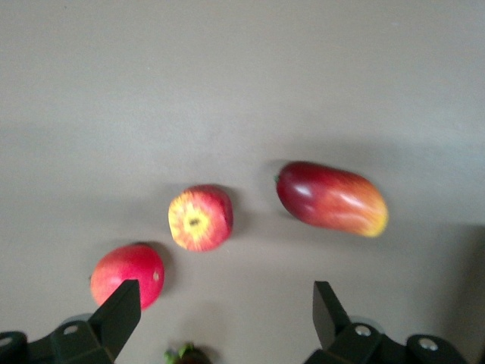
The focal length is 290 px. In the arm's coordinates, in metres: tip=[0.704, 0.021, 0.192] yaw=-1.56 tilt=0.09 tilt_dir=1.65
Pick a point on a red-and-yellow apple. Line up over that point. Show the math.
Red-and-yellow apple: at (135, 261)
Going straight down, the gripper lands at: (251, 222)
Error right in the image ≈ -0.123 m
Error up in the image ≈ -0.033 m
Image right, in the arm's axes = (cos(yaw), sin(yaw)) = (cos(-1.56), sin(-1.56)) = (0.011, -1.000)
Image up, in the arm's axes = (-sin(yaw), cos(yaw)) = (1.000, 0.011)
Move = error right × image right + error up × image up = -0.123 × (0.011, -1.000) + (-0.033) × (1.000, 0.011) = (-0.034, 0.123) m
Target = tip + move = (0.704, 0.021) + (-0.034, 0.123) = (0.670, 0.144) m
Distance to move = √((-0.034)² + 0.123²) = 0.128 m
Already lined up (within 0.02 m)? 0.128 ≥ 0.02, so no
